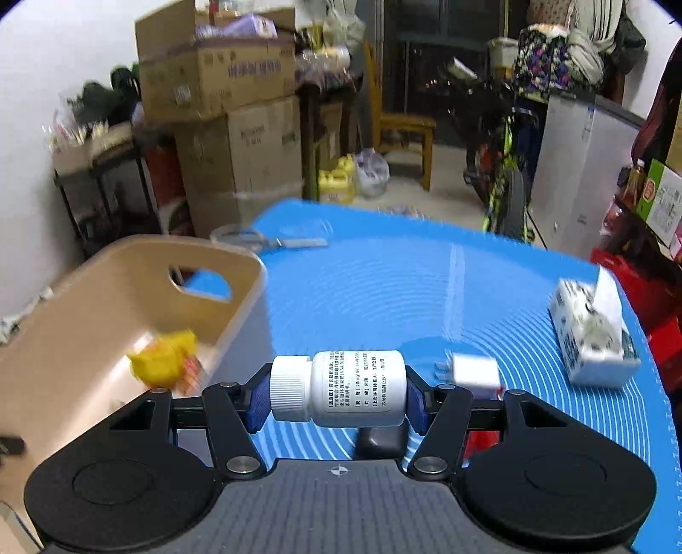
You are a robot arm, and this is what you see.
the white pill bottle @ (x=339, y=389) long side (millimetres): 51
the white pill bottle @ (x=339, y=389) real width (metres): 0.030
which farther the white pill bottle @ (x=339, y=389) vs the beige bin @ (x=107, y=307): beige bin
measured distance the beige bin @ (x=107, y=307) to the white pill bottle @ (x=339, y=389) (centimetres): 30.2
